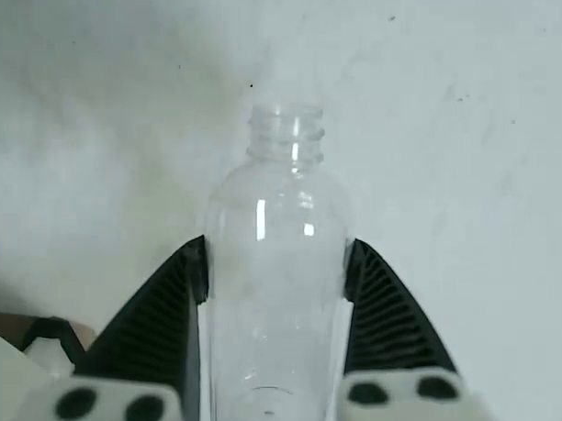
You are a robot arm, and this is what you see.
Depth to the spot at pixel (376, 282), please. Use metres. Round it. 0.11m
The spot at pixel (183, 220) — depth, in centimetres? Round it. 18cm
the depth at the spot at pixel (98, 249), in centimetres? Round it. 18cm
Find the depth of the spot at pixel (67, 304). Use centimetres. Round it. 19cm
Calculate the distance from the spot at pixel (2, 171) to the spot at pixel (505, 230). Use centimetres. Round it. 23cm
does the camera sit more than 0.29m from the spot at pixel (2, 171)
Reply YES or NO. NO
